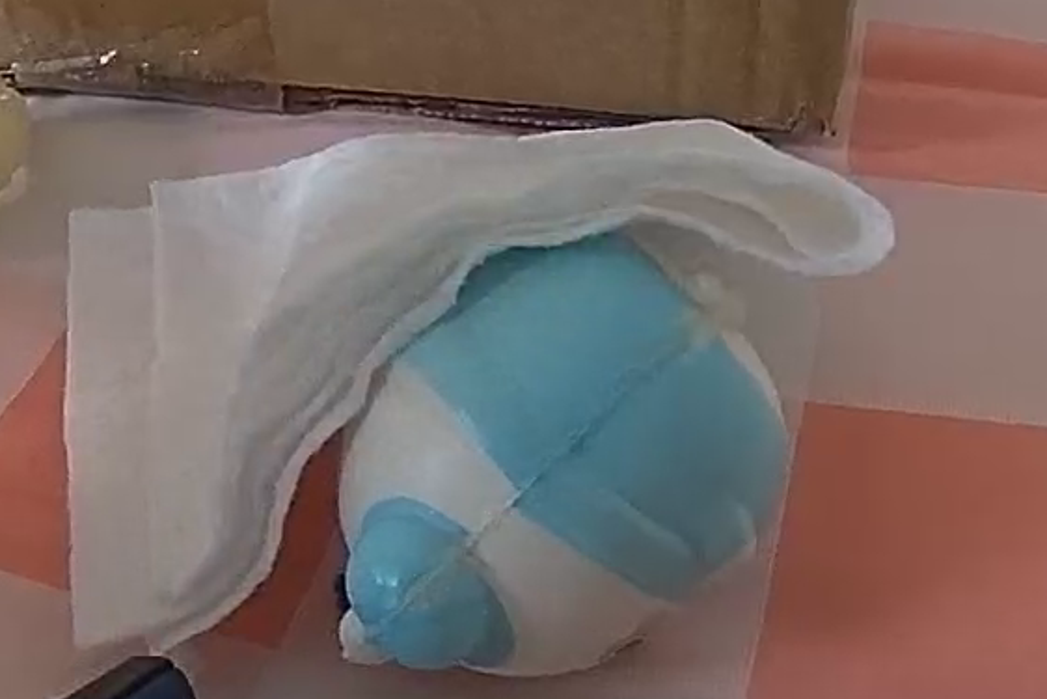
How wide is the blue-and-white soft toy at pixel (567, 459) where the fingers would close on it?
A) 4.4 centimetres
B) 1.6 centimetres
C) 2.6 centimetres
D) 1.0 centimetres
A) 4.4 centimetres

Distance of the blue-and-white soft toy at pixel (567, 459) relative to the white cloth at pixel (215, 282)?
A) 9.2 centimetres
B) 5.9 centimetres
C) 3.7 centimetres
A) 9.2 centimetres

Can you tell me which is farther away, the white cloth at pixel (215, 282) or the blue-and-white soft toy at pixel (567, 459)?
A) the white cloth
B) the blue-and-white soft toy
A) the white cloth

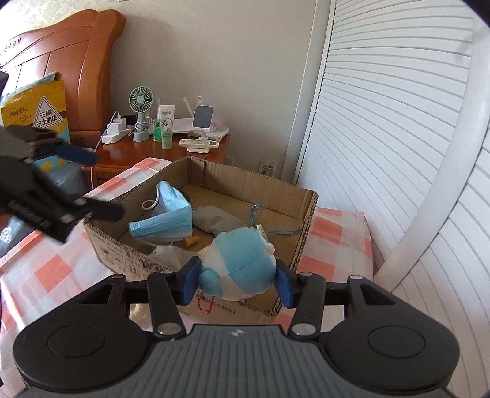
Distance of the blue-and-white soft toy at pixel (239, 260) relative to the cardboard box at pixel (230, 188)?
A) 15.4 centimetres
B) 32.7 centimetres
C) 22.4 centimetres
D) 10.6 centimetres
B) 32.7 centimetres

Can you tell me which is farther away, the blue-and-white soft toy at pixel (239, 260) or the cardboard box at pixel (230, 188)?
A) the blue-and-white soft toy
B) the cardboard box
B) the cardboard box

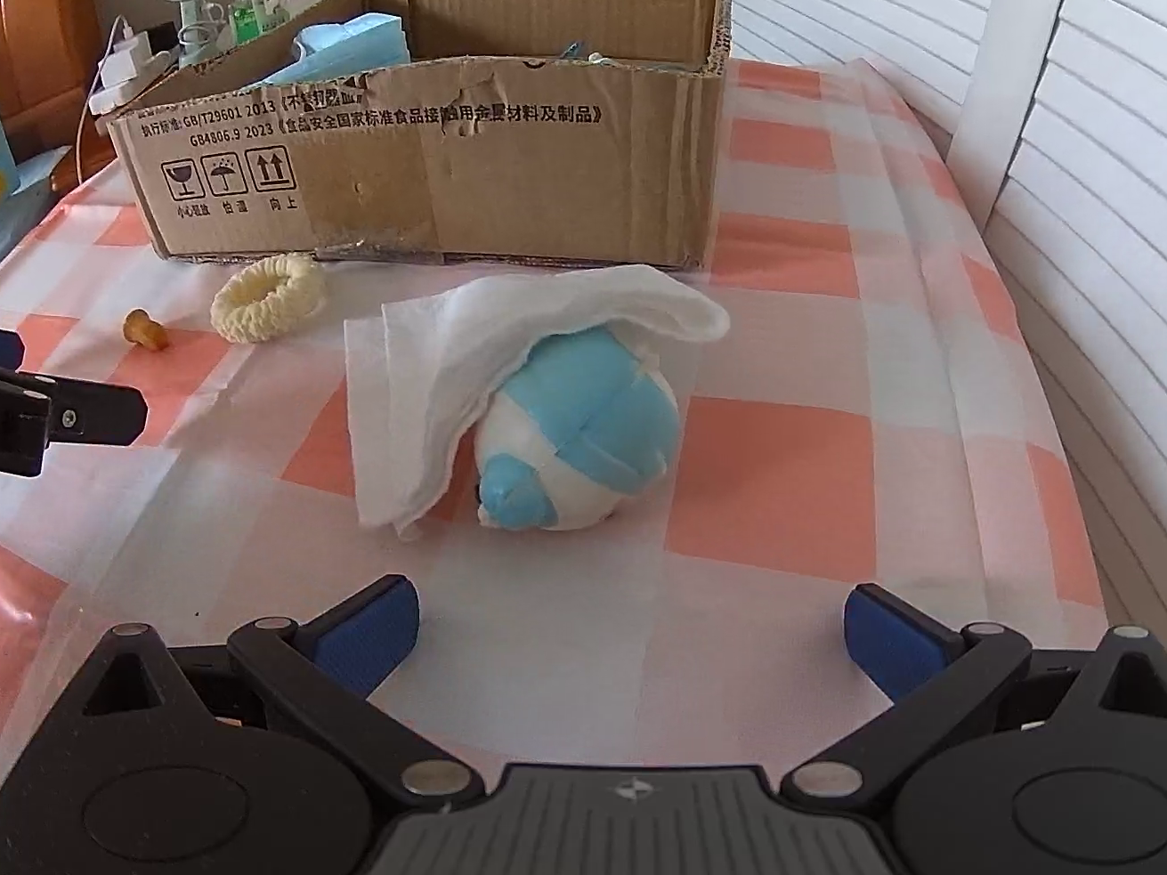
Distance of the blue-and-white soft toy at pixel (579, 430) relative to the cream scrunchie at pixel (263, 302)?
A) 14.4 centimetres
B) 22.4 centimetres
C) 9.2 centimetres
A) 14.4 centimetres

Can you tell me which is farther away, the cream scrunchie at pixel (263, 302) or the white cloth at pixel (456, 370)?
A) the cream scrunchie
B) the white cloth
A) the cream scrunchie

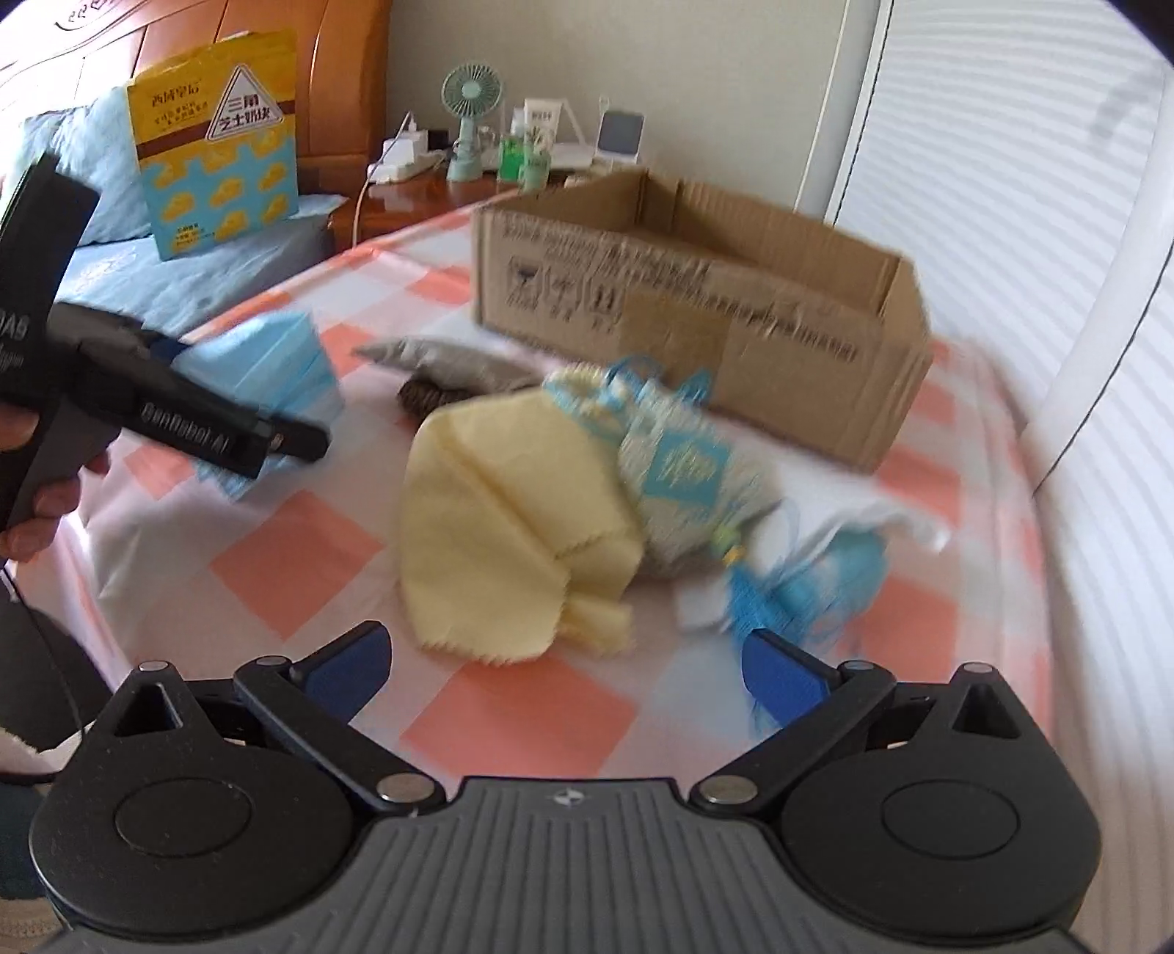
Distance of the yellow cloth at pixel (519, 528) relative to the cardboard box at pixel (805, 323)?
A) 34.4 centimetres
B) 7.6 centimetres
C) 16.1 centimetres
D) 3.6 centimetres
C) 16.1 centimetres

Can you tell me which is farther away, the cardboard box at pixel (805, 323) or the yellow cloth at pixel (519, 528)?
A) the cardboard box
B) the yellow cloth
A) the cardboard box

